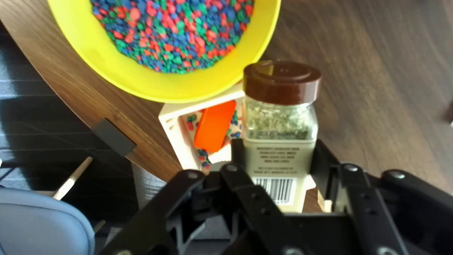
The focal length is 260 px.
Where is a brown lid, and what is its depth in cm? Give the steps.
Pixel: (282, 82)
Edge pixels: (243, 80), (319, 85)
Size in pixels = sqrt((319 - 243)**2 + (85 - 80)**2) = 76 px
Real size ~ 4.1 cm
Distance = focal length * real size / size in pixels = 260 * 4.1 / 76 = 14.0 cm
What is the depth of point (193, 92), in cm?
23.6
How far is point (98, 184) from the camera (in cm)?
165.5
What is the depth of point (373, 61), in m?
0.290
